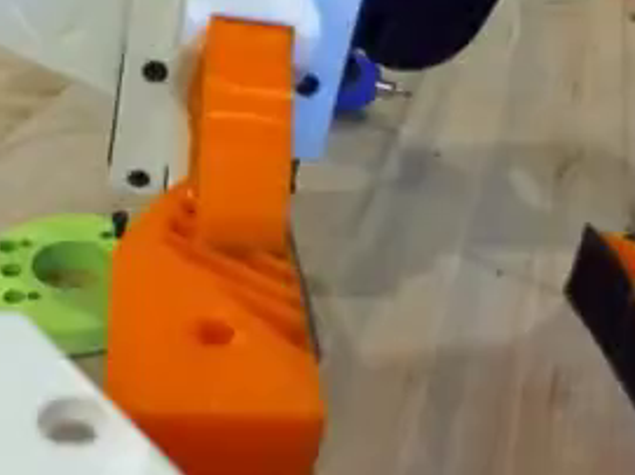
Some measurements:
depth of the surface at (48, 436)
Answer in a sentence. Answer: I'd estimate 4.1 in.
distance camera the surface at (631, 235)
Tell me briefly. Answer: Looks like 20.5 in.
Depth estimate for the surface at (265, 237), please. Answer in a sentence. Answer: It's roughly 7.0 in from the lens.
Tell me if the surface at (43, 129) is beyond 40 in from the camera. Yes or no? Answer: no
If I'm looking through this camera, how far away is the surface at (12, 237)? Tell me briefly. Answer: Close to 16.0 in.
